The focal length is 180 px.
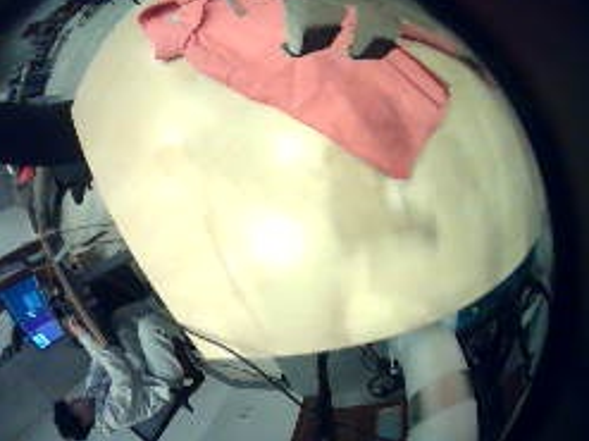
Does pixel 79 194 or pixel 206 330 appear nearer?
pixel 206 330

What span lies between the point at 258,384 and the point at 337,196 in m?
1.912

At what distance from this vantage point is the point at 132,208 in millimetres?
229

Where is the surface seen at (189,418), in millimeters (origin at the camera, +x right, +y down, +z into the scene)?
(-840, 1881, 804)

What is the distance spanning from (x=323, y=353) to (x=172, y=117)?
42.6 cm

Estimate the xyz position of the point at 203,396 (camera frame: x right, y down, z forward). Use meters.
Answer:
(-0.808, 1.836, 1.097)

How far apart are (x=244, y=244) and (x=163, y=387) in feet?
3.716

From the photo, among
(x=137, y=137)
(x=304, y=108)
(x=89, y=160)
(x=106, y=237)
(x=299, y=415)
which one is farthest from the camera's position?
(x=106, y=237)

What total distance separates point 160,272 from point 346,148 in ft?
1.107

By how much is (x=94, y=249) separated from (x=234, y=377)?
2.315m

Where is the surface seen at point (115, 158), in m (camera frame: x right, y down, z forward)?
(-0.297, -0.137, 0.213)

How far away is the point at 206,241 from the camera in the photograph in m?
0.221

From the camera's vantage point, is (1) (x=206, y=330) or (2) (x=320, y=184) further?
(1) (x=206, y=330)

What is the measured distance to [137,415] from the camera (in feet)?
0.931

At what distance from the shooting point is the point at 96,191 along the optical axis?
108.7cm

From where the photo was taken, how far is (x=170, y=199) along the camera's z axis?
215mm

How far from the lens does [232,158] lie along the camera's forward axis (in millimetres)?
194

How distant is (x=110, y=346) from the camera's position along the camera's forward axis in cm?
40.6

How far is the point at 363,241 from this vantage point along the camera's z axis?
0.641 feet

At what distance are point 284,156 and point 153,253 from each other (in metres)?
0.266

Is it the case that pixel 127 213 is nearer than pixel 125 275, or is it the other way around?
pixel 127 213

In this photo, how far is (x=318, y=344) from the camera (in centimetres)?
23.0

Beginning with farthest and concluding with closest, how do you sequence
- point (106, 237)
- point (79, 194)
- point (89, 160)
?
point (106, 237) → point (79, 194) → point (89, 160)
